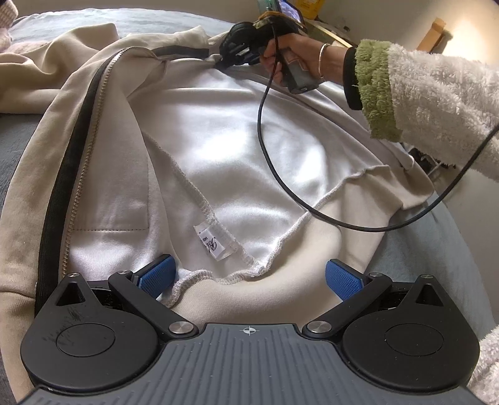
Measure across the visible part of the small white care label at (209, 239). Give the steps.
Physical size ≈ 2.9 cm
Edge pixels: (197, 225), (224, 257)
Size in pixels = √((224 - 197)² + (257 - 225)²) = 42 px
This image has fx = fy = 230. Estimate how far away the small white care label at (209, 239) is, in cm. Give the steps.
Distance = focal length · physical size / size in pixels = 230 · 2.9 / 42 = 15.9 cm
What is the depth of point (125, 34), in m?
0.31
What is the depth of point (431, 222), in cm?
38.3
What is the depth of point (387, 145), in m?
0.38
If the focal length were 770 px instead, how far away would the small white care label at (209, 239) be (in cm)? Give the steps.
Distance = focal length · physical size / size in pixels = 770 · 2.9 / 42 = 53.2 cm
